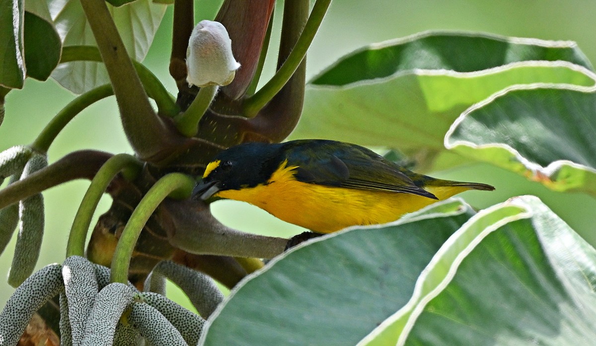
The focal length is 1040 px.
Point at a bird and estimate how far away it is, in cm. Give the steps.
Position in the image: (323, 184)
Edges: (203, 173), (492, 189)
Apparent span = √((492 − 203)² + (189 − 173)²) = 289 px
Actual span ≈ 11.8 cm
Distance from the camera = focal length × actual span / apparent span = 1040 × 11.8 / 289 = 42.5 cm
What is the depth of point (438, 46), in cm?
37.0
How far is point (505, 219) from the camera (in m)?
0.254
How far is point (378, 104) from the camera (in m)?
0.350
